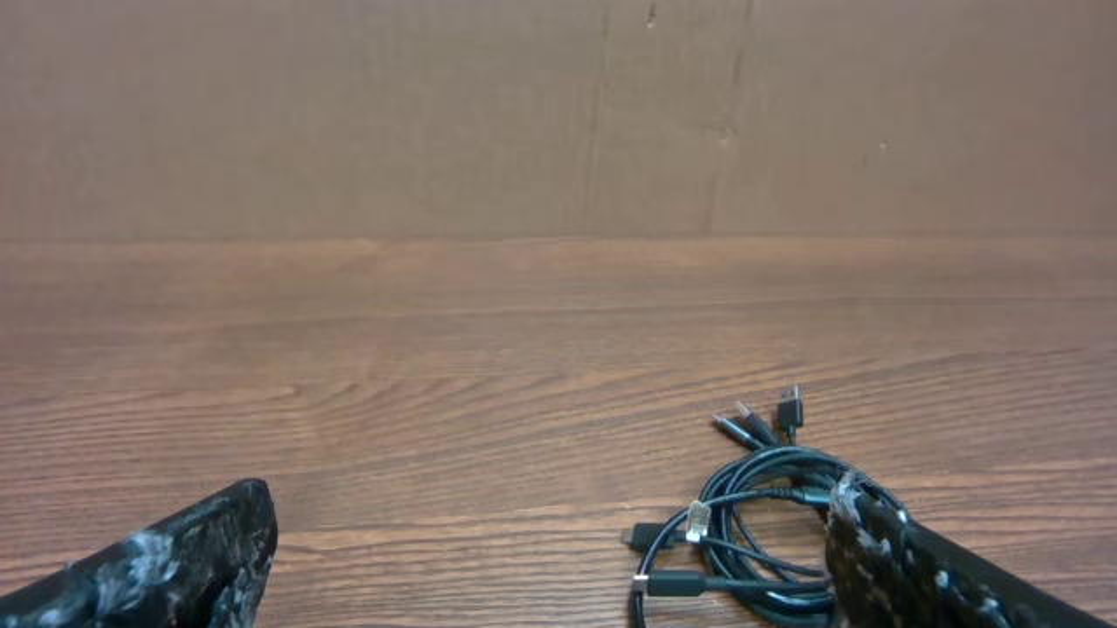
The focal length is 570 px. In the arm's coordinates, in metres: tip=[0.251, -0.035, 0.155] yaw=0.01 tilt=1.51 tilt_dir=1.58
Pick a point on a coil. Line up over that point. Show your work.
Coil: at (751, 534)
Where the gripper would land: below the image
Error right in the image ≈ 0.109 m
Error up in the image ≈ 0.130 m
Image right, in the arm's axes = (cos(yaw), sin(yaw)) = (cos(0.01), sin(0.01)) = (1.000, 0.010)
Image up, in the arm's axes = (-sin(yaw), cos(yaw)) = (-0.010, 1.000)
Move = error right × image right + error up × image up = 0.109 × (1.000, 0.010) + 0.130 × (-0.010, 1.000) = (0.108, 0.131) m
Target = tip + move = (0.251, -0.035) + (0.108, 0.131) = (0.359, 0.096) m
Distance to move = √(0.108² + 0.131²) = 0.170 m
Lined up to begin with (within 0.02 m)? 0.170 ≥ 0.02, so no
